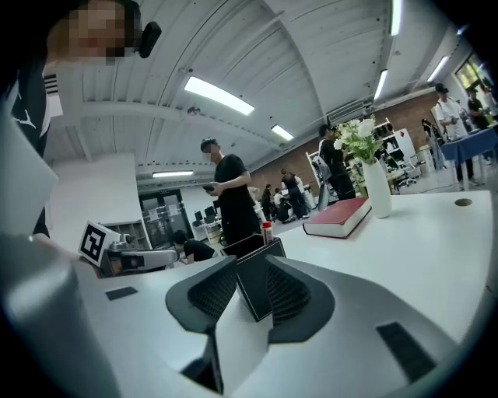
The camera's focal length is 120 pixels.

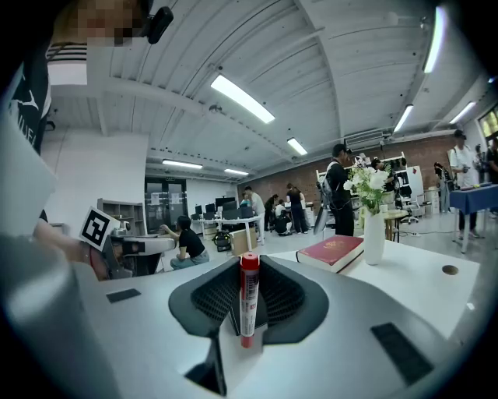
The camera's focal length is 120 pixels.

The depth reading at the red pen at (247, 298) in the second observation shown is 0.091 m.
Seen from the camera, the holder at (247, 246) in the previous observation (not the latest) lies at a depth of 0.237 m.
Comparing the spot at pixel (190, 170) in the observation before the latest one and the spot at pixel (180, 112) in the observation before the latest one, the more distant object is the spot at pixel (190, 170) in the observation before the latest one.
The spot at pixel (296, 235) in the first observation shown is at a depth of 0.466 m.
